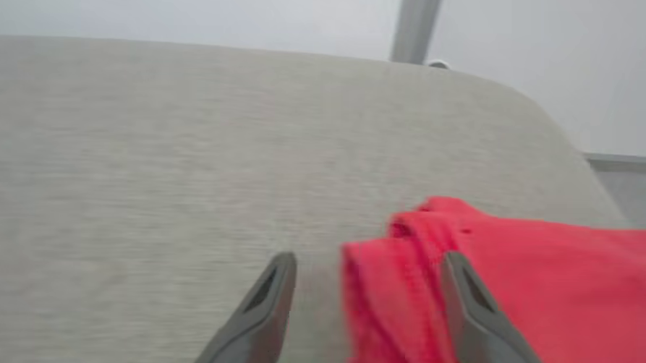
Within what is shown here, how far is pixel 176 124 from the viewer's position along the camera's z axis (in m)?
0.246

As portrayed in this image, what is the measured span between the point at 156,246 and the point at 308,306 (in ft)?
0.260

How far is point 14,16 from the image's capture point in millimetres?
433

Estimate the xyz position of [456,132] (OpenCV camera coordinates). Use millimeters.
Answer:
(107, -39, 276)

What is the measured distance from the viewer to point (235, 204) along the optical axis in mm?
200

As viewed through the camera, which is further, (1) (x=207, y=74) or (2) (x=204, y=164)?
(1) (x=207, y=74)

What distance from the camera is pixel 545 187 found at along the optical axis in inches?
9.38

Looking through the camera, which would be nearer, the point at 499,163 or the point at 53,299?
the point at 53,299

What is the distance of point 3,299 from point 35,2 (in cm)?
41.6

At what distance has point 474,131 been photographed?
0.280 m

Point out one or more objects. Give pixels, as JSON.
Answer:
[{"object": "garment", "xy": [583, 317]}]

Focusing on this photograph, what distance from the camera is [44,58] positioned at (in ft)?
0.979

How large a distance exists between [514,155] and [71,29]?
0.509 m

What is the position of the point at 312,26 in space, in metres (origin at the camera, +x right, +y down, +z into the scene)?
(-0.013, -0.199, 0.469)

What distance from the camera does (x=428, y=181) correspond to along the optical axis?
0.231 m

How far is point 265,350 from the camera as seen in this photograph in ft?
0.275

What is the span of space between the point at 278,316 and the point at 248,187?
127 millimetres
